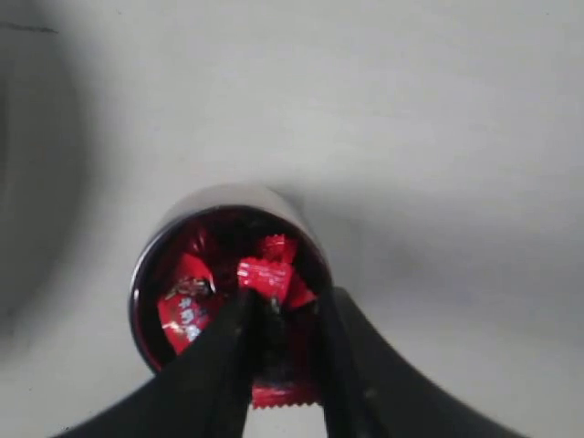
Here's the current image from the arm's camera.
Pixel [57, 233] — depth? 0.212 m
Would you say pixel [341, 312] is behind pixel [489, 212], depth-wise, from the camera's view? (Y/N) N
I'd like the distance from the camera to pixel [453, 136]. 0.230 m
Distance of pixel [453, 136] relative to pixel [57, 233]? 0.198 m
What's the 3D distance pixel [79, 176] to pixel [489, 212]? 0.204 m
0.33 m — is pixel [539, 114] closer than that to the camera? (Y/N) Y
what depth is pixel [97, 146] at 0.210 m
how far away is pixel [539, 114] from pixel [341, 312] 0.192 m
